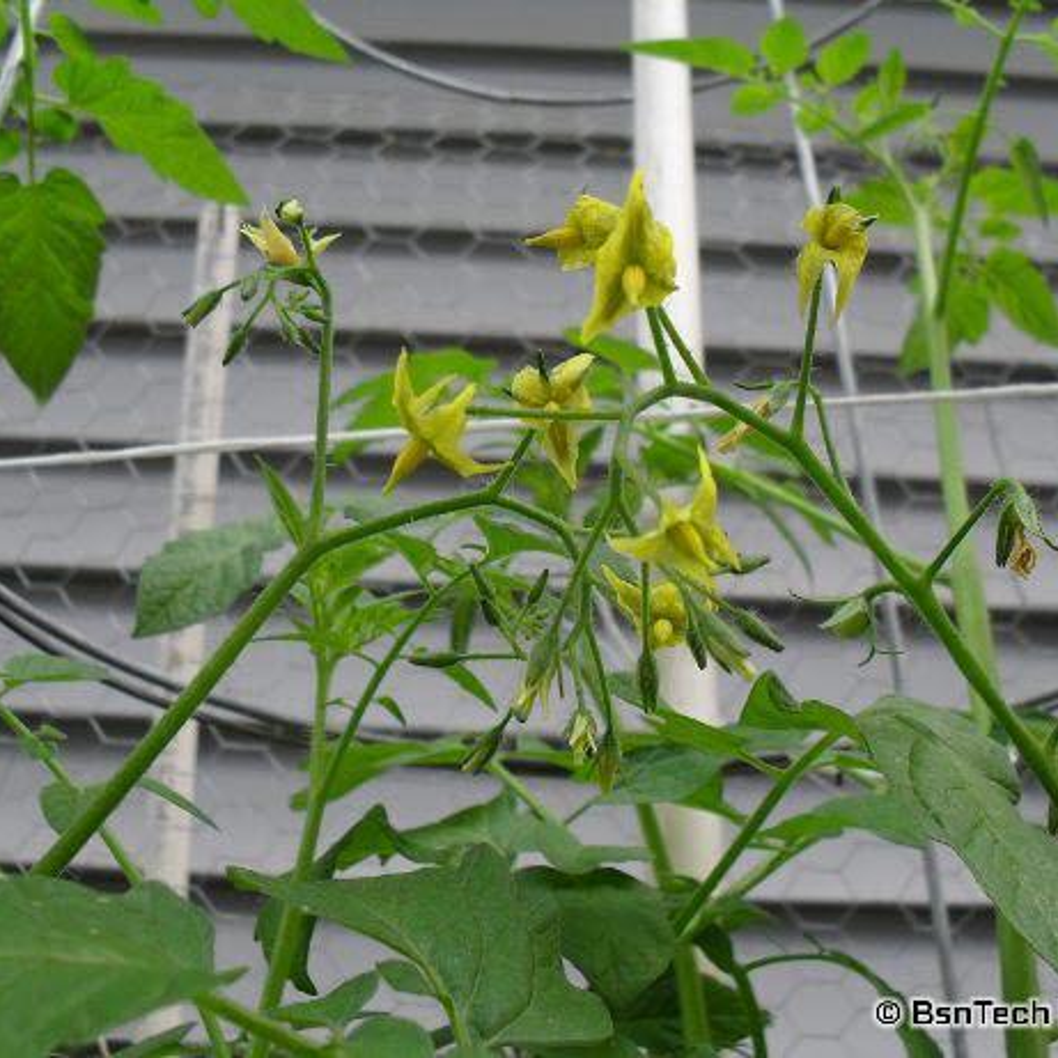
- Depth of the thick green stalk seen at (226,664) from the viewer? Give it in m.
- about 0.378 m
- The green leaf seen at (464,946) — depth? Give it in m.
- about 0.364 m
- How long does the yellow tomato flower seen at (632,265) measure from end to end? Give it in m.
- about 0.027 m
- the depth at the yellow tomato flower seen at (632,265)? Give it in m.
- about 0.366 m
